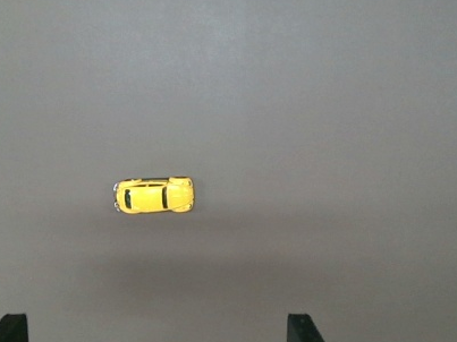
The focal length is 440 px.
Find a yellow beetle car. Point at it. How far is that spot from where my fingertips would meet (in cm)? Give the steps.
Where the fingertips would meet: pixel (158, 321), depth ≈ 16.4 cm
Yellow beetle car: pixel (153, 195), depth ≈ 58.2 cm
Forward = object depth - fingertip depth = 58.2 - 16.4 = 41.8 cm
Right of the fingertips ≈ -3.2 cm
Down from the fingertips ≈ -1.0 cm
Straight-line distance = sqrt(forward^2 + right^2 + down^2) = sqrt(41.8^2 + (-3.2)^2 + (-1.0)^2) = 41.9 cm
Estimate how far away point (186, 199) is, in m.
0.59
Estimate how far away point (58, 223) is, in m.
0.63
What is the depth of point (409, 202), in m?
0.60
